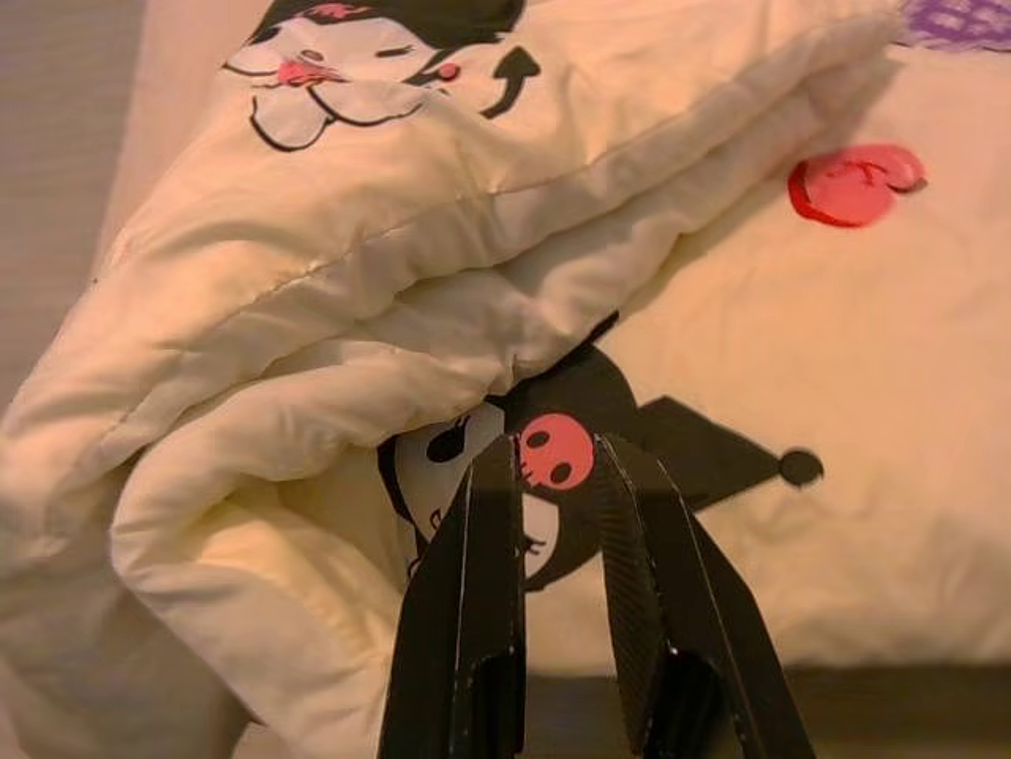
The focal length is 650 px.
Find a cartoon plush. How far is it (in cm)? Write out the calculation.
Pixel: (353, 64)
Opposite edges: (251, 82), (501, 41)
Size in the image = sqrt((501 - 251)**2 + (82 - 41)**2) = 253 px
Physical size ~ 13.3 cm
Distance = focal length * physical size / size in the image = 650 * 13.3 / 253 = 34.2 cm
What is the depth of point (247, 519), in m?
0.23
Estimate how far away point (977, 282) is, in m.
0.33
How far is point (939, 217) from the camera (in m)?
0.35
